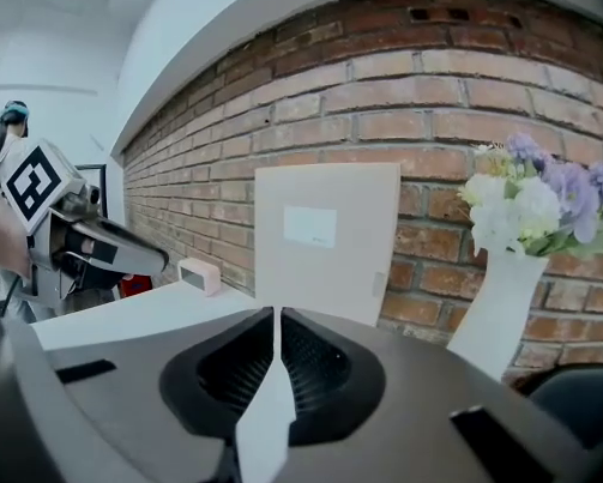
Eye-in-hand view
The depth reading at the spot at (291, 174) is 27.7 cm.
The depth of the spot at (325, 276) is 28.5 cm.
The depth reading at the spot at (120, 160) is 124.2 cm.
